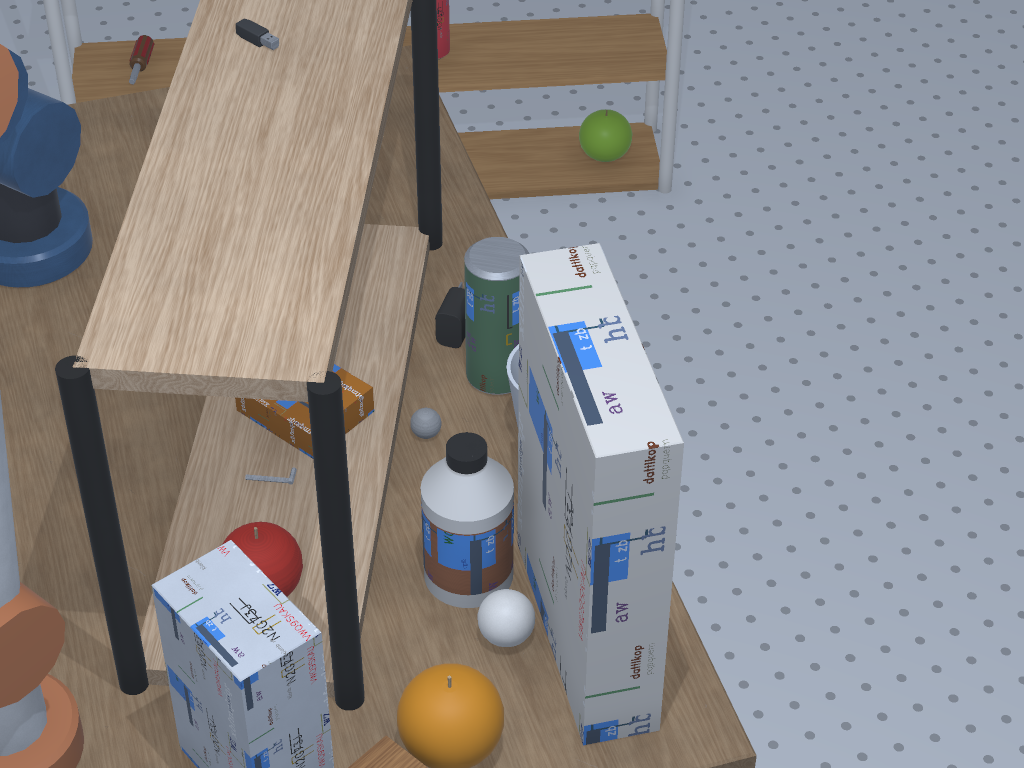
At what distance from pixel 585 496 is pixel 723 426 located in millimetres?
1462

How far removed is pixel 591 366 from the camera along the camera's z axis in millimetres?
1342

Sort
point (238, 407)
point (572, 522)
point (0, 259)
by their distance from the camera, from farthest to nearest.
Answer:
1. point (0, 259)
2. point (238, 407)
3. point (572, 522)

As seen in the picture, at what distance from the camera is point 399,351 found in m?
1.758

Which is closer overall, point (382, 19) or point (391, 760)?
point (391, 760)

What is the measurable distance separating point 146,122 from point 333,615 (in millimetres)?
749

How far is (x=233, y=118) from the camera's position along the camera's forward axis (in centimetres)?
149.4

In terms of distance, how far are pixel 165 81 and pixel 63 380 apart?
68.59 inches

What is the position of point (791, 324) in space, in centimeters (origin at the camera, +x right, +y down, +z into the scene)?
(39.1, -8.3, 292.3)

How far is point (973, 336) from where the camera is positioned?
2.906m

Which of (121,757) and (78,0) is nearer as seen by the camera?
(121,757)

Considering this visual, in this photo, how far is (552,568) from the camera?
1492 mm

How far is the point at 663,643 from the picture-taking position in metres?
1.427

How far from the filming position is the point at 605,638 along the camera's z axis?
1408mm

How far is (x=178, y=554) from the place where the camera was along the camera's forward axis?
1.593m

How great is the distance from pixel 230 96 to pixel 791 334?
1522 millimetres

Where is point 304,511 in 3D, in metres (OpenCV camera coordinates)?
(-0.162, 0.099, 1.626)
